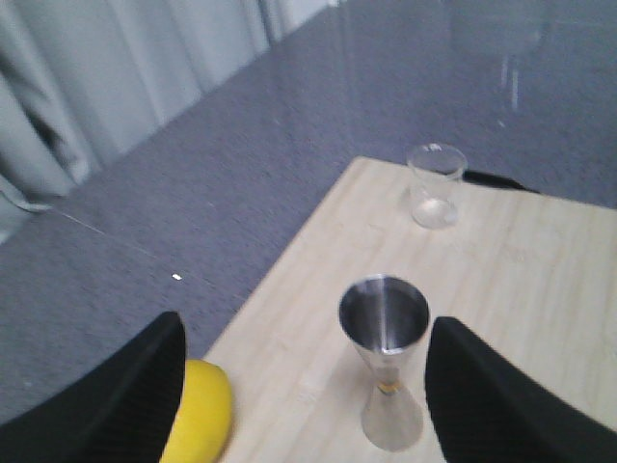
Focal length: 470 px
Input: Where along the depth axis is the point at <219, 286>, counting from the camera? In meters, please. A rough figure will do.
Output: about 0.45 m
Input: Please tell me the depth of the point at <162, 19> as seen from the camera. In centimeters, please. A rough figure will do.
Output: about 65 cm
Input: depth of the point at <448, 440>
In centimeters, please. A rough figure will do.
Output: about 10 cm
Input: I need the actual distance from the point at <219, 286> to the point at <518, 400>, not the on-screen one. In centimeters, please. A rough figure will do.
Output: about 39 cm
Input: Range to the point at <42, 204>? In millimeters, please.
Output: about 579 mm
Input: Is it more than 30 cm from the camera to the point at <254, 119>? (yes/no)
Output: yes
